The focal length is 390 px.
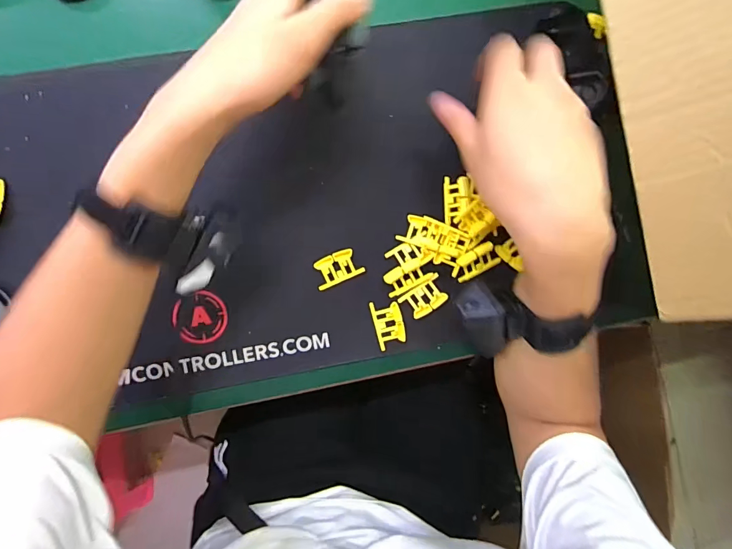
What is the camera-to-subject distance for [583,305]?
269mm

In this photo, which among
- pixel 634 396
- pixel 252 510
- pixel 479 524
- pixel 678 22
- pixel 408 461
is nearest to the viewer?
pixel 678 22

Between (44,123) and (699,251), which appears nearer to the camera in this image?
(699,251)

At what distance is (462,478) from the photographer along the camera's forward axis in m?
0.524

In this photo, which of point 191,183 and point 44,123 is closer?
point 191,183

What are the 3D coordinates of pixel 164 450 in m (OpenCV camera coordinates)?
(-0.567, 0.495, 1.100)

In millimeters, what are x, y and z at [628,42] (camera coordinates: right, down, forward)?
(168, -149, 250)

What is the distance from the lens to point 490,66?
27.1cm

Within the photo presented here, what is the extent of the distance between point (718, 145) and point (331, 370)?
345mm

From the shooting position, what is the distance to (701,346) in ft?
4.369

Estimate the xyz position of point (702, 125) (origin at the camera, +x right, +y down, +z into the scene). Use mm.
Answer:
(208, -92, 241)

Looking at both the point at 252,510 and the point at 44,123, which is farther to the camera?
the point at 252,510

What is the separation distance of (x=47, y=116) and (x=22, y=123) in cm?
2.1

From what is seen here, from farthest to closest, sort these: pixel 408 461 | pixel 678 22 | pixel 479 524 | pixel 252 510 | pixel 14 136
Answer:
pixel 408 461 → pixel 479 524 → pixel 252 510 → pixel 14 136 → pixel 678 22

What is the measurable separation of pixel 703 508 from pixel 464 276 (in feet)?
4.759

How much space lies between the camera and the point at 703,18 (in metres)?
0.230

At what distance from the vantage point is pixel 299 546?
37.2 centimetres

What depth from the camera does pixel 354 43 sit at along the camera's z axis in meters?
0.260

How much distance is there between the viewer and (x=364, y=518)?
1.510ft

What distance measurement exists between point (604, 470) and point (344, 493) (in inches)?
11.63

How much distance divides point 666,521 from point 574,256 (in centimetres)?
82.3

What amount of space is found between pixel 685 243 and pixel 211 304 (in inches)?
14.30

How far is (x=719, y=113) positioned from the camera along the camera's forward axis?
0.236m
